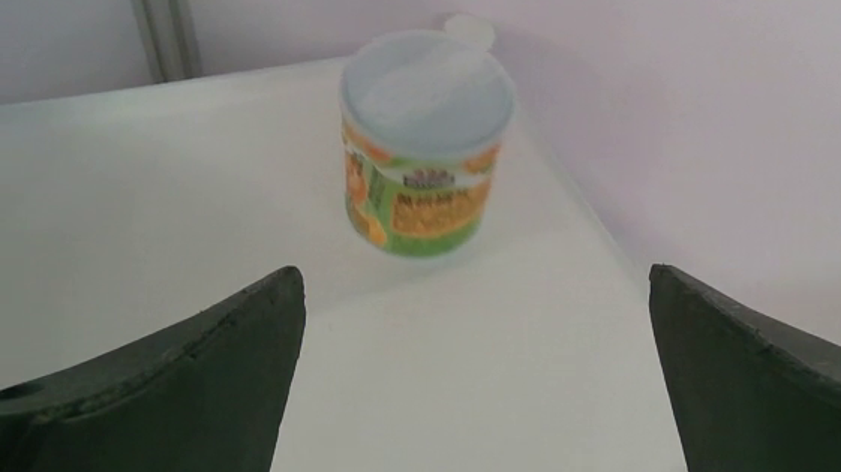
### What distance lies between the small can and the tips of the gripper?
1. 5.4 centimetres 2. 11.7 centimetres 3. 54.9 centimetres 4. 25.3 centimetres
2

